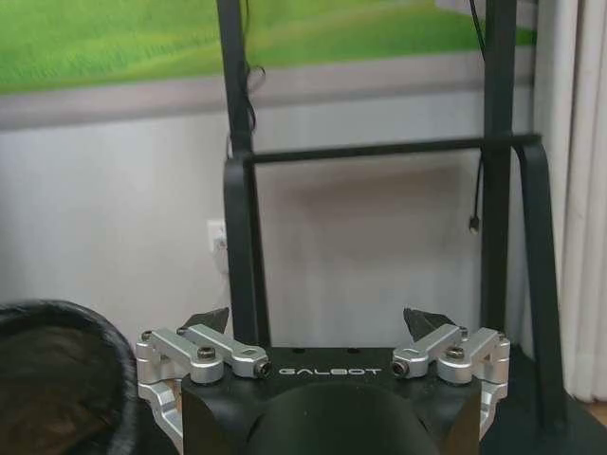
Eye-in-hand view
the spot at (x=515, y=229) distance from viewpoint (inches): 32
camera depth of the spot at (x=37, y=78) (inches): 34
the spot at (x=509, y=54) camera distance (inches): 27
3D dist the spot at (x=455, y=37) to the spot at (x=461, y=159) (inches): 11
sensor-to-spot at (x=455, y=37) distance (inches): 32
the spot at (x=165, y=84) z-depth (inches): 34
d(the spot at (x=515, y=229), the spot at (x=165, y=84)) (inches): 34
